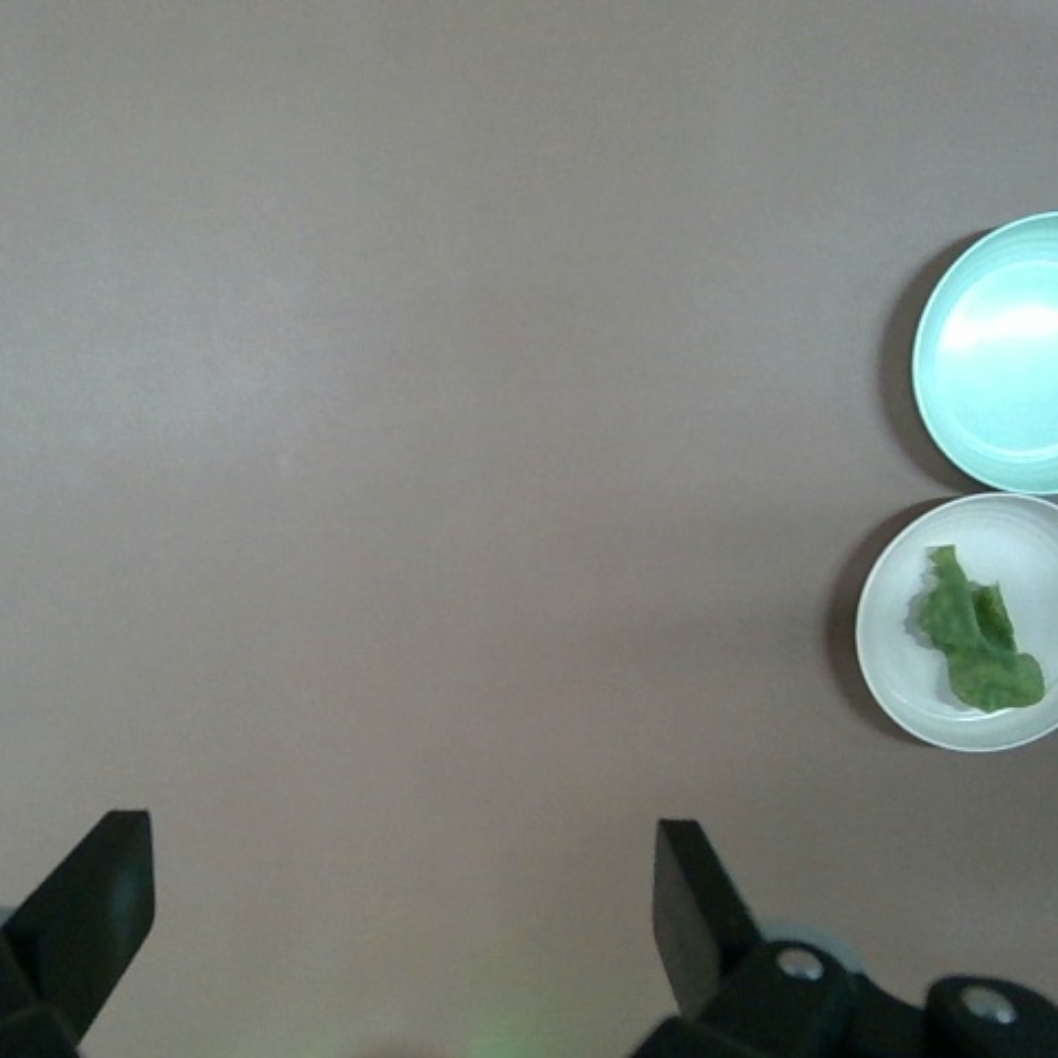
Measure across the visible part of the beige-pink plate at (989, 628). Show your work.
True size ≈ 19.7 cm
Edge pixels: (989, 494), (989, 750)
Apparent size = 750 - 494 = 256 px
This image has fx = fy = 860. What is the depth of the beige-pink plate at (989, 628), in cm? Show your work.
Depth = focal length · true size / apparent size = 860 · 19.7 / 256 = 66.2 cm
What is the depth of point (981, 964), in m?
0.692
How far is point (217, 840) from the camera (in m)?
0.682
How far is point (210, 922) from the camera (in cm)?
69.2
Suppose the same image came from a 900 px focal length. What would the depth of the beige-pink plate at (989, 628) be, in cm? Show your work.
Depth = focal length · true size / apparent size = 900 · 19.7 / 256 = 69.3 cm
